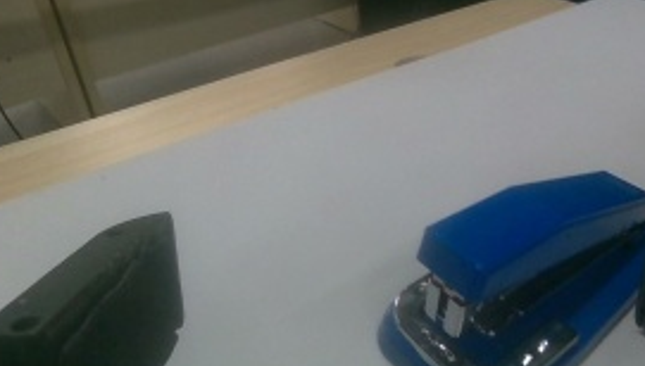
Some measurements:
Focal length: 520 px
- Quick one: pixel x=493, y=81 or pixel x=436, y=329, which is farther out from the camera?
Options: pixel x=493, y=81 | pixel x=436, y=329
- pixel x=493, y=81
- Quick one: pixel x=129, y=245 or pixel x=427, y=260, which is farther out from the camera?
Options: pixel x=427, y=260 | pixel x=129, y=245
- pixel x=427, y=260
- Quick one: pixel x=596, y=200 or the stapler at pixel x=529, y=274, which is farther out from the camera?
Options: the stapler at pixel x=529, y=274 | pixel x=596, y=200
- pixel x=596, y=200
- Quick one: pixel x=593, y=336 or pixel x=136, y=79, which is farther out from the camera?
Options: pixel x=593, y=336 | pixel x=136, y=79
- pixel x=136, y=79
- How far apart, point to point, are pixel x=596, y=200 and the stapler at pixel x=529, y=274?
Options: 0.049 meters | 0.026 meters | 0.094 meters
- 0.049 meters
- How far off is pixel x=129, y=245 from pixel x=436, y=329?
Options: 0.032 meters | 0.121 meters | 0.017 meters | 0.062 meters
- 0.121 meters
